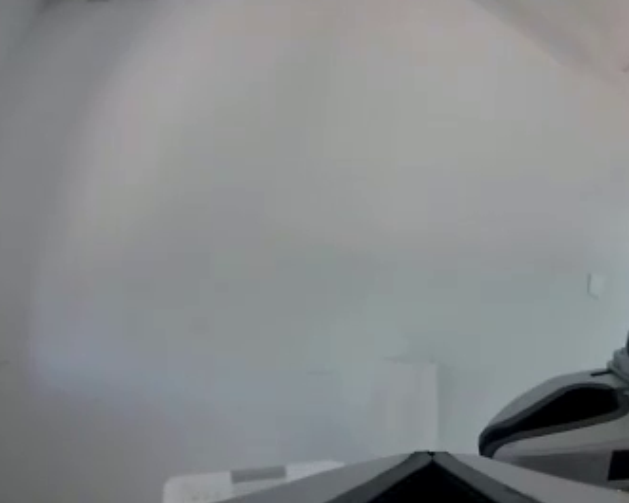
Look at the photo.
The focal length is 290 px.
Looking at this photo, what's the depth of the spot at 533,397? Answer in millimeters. 133 mm
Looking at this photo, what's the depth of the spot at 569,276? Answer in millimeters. 775 mm
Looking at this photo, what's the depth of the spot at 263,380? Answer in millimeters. 678 mm
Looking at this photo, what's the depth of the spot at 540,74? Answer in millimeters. 920 mm
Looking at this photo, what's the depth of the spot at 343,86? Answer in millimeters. 807 mm
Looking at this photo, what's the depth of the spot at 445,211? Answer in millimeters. 777 mm
